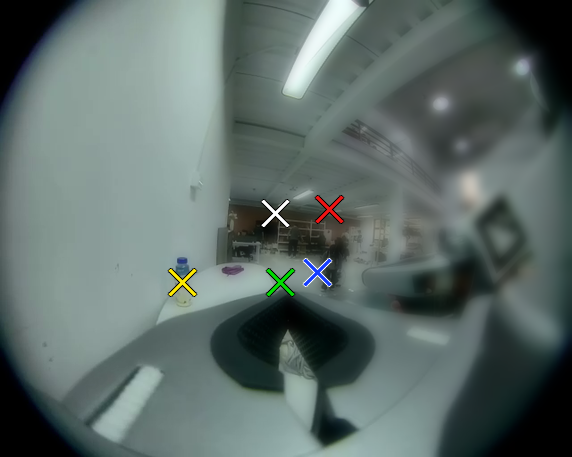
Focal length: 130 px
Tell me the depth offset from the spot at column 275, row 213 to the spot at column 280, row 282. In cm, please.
-213
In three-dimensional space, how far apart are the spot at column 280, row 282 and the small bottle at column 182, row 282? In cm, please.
305
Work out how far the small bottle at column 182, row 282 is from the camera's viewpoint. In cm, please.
42
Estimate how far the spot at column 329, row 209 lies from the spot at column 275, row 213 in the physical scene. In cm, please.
213
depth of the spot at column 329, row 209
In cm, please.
513
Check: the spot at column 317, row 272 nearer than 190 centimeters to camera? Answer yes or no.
no
